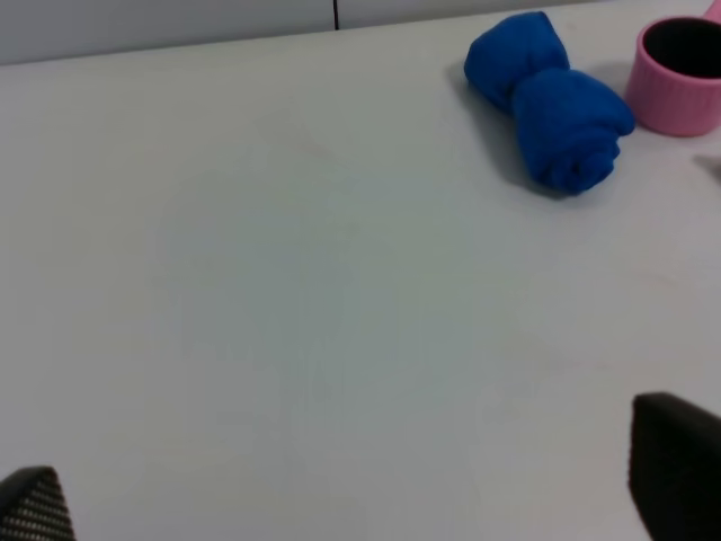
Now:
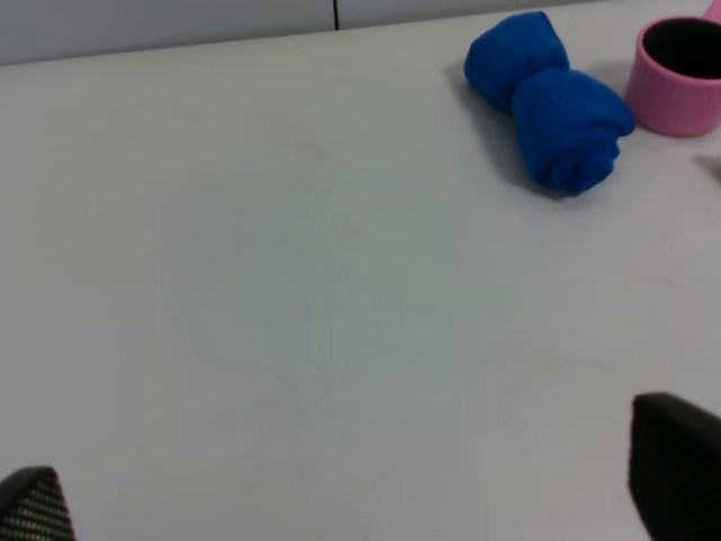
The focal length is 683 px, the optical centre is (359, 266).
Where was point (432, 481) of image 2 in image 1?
[431, 481]
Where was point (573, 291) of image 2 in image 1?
[573, 291]
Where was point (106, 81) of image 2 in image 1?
[106, 82]
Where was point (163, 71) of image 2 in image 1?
[164, 72]
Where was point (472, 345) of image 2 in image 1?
[472, 345]
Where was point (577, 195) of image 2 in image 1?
[577, 195]
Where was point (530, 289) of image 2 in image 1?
[529, 288]
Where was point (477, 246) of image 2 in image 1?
[476, 246]
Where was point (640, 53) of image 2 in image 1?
[640, 53]
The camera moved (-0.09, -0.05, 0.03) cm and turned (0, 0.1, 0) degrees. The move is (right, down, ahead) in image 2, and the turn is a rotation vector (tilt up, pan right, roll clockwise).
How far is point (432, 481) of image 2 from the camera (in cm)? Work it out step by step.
Same point in image 1: (431, 481)
Lens distortion: small
Corrected for the turn = (431, 481) rotated by (0, -0.1, 0) degrees = (430, 481)
Shift in x = 430 − 432 = -2 px, too small to triangulate
Depth by eye ≈ 36.1 cm
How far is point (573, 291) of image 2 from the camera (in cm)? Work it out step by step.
Same point in image 1: (573, 291)
Lens distortion: small
Corrected for the turn = (573, 291) rotated by (0, -0.1, 0) degrees = (572, 291)
Shift in x = 572 − 573 = -1 px, too small to triangulate
Depth by eye ≈ 44.1 cm
